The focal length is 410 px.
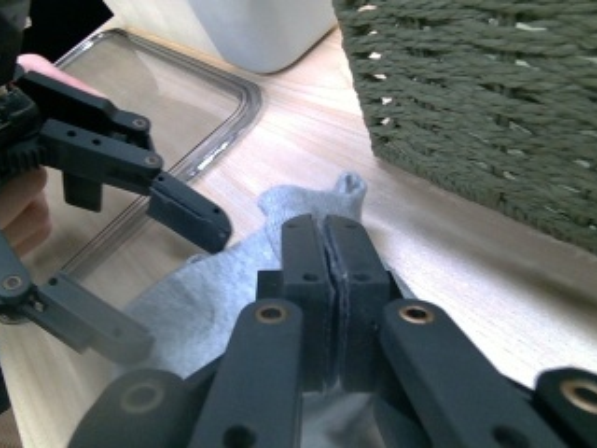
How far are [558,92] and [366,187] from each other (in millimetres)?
82

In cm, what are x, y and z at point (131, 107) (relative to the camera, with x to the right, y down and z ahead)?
(-13.0, -9.1, 30.9)

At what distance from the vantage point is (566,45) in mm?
95

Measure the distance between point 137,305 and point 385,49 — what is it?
14.1 cm

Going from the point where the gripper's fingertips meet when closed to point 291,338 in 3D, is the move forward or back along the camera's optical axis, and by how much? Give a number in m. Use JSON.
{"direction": "back", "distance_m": 0.051}

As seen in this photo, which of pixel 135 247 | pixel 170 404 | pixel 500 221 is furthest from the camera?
pixel 135 247

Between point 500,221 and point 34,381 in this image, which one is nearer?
point 500,221

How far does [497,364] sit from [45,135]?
0.185 meters

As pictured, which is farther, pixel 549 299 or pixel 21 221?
pixel 21 221

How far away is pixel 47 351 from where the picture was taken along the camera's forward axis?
197 millimetres

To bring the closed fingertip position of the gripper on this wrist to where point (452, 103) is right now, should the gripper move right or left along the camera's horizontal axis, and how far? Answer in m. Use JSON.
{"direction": "right", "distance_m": 0.045}

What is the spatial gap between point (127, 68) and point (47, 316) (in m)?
0.288

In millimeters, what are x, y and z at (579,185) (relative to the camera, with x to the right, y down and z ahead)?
(82, -11, 121)

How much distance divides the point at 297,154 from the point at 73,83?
12.4 centimetres

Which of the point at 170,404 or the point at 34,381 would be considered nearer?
the point at 170,404

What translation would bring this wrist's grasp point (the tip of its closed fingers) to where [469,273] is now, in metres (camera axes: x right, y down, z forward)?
(0.057, 0.012, 0.035)

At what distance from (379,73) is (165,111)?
0.619 feet

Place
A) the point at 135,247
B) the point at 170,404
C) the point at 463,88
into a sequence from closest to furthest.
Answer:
the point at 170,404 < the point at 463,88 < the point at 135,247

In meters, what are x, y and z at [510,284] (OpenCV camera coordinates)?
(0.072, 0.021, 0.140)

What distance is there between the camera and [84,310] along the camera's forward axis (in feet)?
0.438

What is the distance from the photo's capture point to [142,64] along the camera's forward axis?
346 mm

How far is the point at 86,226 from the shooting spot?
0.240 meters

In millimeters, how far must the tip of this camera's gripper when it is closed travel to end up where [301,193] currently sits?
69

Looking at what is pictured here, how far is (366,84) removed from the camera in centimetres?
15.7

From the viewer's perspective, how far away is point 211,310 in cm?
16.7

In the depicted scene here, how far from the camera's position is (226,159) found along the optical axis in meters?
0.233

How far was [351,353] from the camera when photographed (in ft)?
0.258
